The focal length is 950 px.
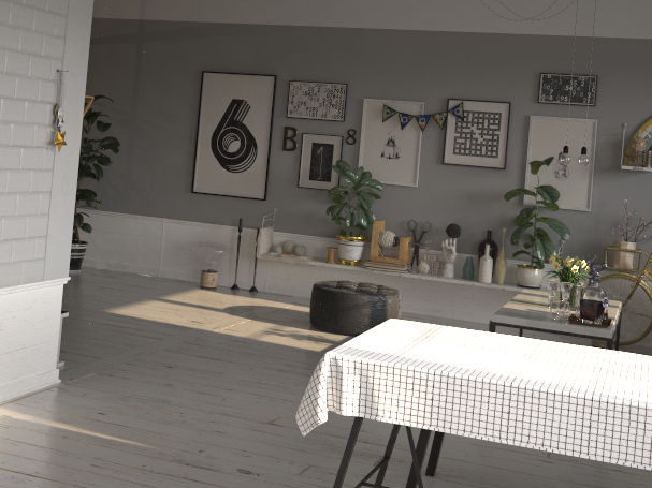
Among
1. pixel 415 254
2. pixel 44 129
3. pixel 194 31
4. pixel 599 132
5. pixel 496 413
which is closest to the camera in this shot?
pixel 496 413

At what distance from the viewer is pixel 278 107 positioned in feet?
30.3

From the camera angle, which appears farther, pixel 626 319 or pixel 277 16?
pixel 277 16

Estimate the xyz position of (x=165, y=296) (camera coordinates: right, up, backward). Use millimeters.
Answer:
(-1434, -464, -8619)

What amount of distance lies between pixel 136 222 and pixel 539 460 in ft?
19.6

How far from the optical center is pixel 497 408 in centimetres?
294

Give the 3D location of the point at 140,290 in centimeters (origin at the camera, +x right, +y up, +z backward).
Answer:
(-171, -42, -883)

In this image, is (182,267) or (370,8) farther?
(182,267)

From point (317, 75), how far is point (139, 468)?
218 inches

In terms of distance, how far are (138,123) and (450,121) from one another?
130 inches

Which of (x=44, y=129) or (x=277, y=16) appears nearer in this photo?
(x=44, y=129)

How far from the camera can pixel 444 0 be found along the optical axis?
8.62m

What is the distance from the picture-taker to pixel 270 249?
30.4 ft

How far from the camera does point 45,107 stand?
4979 mm

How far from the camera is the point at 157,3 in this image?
9.61 m

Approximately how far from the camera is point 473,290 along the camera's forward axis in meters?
8.73

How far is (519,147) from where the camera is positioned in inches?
334

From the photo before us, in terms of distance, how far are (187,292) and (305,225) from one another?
1.29 metres

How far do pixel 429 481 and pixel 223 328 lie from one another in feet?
10.7

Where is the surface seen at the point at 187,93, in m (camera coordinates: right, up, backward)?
(-1.41, 1.53, -9.56)

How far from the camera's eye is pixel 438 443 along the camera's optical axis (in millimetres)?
4430

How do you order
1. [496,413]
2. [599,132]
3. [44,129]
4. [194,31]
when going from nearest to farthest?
[496,413]
[44,129]
[599,132]
[194,31]

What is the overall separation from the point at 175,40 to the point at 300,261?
8.74 feet
